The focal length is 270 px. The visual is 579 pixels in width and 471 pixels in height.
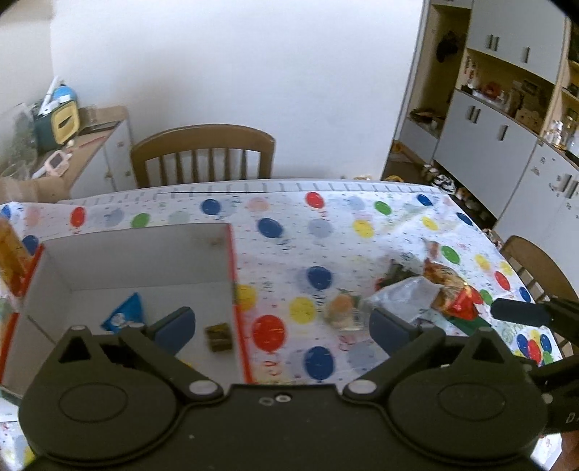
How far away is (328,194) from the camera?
559mm

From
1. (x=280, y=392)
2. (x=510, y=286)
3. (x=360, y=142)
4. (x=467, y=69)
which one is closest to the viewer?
(x=280, y=392)

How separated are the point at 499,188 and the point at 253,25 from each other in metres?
2.05

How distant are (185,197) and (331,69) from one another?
88.9 centimetres

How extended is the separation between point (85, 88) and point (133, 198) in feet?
2.57

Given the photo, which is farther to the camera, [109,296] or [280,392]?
[109,296]

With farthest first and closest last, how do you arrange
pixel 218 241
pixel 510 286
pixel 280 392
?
pixel 510 286
pixel 218 241
pixel 280 392

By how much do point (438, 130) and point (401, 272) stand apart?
2543mm

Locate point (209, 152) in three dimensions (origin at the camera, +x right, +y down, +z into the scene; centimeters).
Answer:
(-23.8, -29.8, 79.9)

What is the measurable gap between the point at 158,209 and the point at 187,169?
1.311 feet

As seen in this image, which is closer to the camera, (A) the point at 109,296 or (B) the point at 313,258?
(A) the point at 109,296

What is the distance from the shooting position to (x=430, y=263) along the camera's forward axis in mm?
375

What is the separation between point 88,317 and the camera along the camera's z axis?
30.0 cm

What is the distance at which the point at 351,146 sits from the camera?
4.117ft

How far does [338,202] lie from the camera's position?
551 millimetres

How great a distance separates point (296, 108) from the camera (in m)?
1.06

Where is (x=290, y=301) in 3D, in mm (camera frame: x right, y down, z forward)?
(9, 75, 368)

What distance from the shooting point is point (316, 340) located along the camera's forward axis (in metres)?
0.33

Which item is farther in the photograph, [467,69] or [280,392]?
[467,69]

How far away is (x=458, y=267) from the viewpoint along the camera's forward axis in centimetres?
44.7

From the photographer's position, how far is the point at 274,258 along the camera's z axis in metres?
0.42

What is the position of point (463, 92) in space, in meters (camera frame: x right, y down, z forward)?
(1.602, -1.386, 1.729)

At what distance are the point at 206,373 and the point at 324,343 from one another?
150mm
